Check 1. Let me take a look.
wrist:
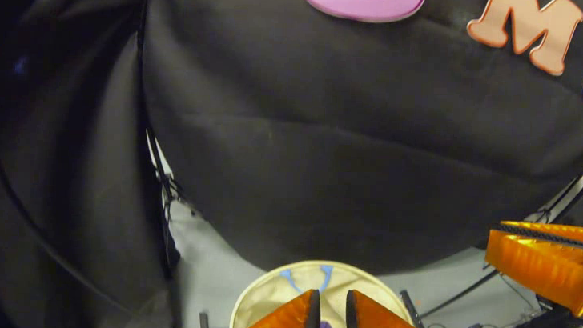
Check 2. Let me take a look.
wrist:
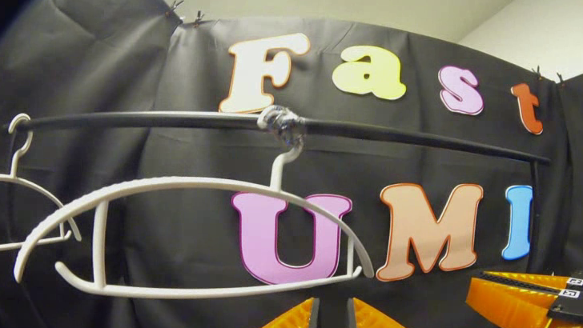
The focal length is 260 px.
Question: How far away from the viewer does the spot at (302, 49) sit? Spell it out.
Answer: eighty-three centimetres

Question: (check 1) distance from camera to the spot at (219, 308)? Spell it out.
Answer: sixty-eight centimetres

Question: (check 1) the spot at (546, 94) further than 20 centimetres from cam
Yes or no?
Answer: yes

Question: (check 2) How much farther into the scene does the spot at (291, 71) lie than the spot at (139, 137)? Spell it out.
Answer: fifteen centimetres

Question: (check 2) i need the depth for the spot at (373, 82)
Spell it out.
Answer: seventy-six centimetres

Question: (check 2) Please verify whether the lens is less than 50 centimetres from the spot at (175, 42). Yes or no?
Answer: no

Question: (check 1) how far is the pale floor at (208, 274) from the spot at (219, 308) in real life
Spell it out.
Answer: fourteen centimetres

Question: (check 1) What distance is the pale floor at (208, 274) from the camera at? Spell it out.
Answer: seventy-seven centimetres

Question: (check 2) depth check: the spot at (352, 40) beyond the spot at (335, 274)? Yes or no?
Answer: yes

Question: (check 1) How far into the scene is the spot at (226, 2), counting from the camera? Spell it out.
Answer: forty-two centimetres

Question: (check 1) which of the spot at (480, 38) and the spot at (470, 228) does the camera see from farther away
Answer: the spot at (470, 228)

